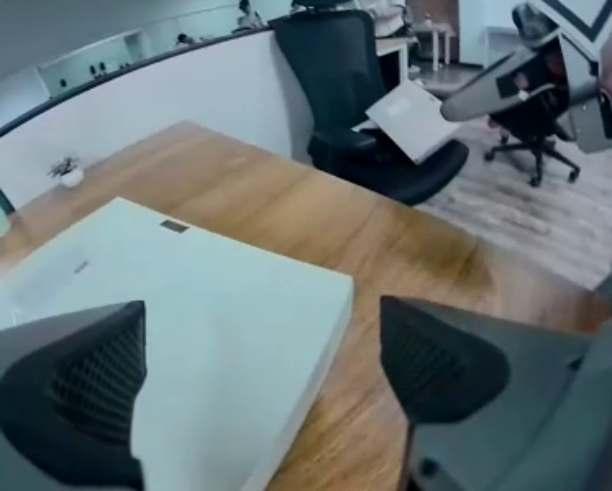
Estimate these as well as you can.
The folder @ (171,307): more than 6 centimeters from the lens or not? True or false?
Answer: true
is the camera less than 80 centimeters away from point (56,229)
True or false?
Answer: true
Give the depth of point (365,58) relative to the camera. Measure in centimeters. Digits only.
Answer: 90.9
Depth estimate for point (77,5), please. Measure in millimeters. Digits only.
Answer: 1818
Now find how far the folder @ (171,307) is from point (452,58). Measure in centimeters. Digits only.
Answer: 490.4
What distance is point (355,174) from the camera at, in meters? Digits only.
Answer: 0.866
